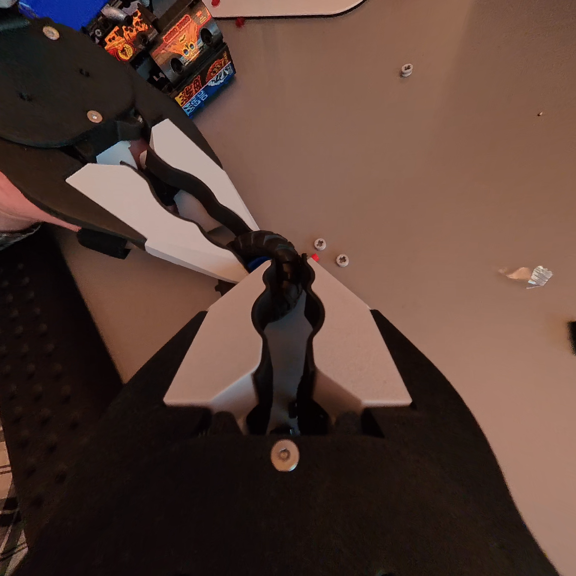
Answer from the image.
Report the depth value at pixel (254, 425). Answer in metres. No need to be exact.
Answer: 0.15
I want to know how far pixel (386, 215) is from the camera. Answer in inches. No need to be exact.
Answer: 6
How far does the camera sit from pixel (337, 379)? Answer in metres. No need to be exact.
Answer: 0.07
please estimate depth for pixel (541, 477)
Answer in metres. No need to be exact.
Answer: 0.10
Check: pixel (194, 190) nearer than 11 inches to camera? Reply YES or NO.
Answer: YES
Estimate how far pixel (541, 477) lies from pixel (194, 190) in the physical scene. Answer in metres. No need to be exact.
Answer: 0.23
